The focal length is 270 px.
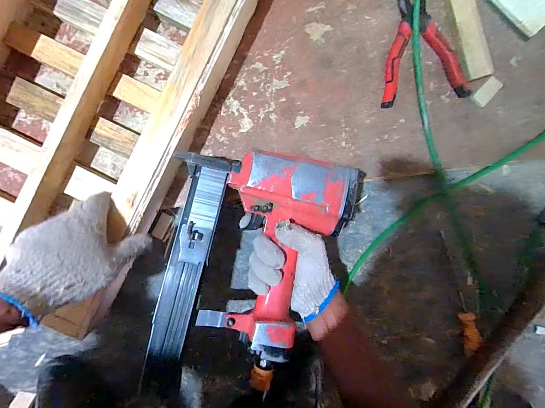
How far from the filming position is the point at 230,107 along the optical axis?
1.355 ft

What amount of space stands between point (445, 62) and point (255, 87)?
30.4 cm

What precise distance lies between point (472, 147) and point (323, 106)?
0.800ft

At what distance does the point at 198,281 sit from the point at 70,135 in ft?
0.846

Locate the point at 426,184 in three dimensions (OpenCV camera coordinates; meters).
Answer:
(0.249, -0.031, 0.437)

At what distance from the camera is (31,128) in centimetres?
40.1

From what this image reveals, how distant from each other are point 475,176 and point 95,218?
1.854 ft

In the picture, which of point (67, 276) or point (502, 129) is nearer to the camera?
point (67, 276)

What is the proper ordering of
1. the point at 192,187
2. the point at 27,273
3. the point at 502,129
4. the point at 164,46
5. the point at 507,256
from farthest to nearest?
the point at 507,256 → the point at 502,129 → the point at 164,46 → the point at 192,187 → the point at 27,273

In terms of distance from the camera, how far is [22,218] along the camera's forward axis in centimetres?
35.0

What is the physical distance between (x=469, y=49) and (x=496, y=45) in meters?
0.061

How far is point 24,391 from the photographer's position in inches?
16.89

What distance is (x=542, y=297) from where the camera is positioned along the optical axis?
44.5 cm

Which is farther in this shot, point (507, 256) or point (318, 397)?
point (507, 256)

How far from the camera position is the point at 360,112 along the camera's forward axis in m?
0.420

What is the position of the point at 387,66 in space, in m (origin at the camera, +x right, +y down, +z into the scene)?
(0.176, -0.211, 0.413)

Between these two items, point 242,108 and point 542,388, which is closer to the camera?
point 242,108

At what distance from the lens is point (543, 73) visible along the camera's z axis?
44.2cm

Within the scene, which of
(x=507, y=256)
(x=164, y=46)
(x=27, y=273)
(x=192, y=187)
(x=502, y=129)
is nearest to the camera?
(x=27, y=273)

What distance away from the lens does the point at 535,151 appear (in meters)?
0.441

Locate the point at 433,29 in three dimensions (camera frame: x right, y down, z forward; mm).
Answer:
(258, -279, 431)

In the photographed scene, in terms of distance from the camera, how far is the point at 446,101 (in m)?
0.430

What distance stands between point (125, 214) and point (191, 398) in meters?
0.323
